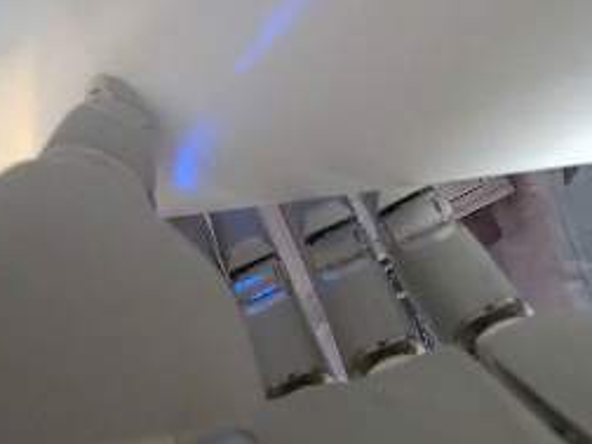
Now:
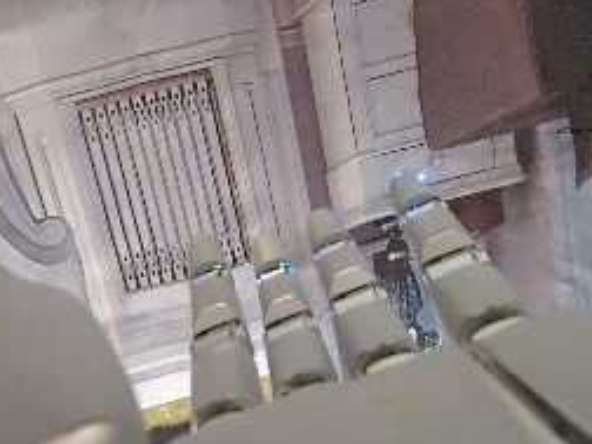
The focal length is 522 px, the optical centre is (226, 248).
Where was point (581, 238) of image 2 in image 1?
[582, 232]
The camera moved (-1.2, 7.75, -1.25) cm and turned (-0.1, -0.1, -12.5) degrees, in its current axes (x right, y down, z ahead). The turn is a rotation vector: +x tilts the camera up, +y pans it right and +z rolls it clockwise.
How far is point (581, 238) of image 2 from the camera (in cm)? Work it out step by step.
In image 1: (582, 232)
Lens distortion: small
Without the rotation = (582, 232) rotated by (0.1, 0.1, 12.5) degrees = (578, 309)
Disparity in y = 309 − 238 = 71 px
Pixels from centre = 309 − 248 = 61 px
Depth = (focal length × move down − pixels from centre × move ahead) ÷ disparity = (522 × 7.75 − 61 × (-1.25)) ÷ 71 = (4045.5 − (-76.25)) ÷ 71 = 4121.75 ÷ 71 = 58.1 cm
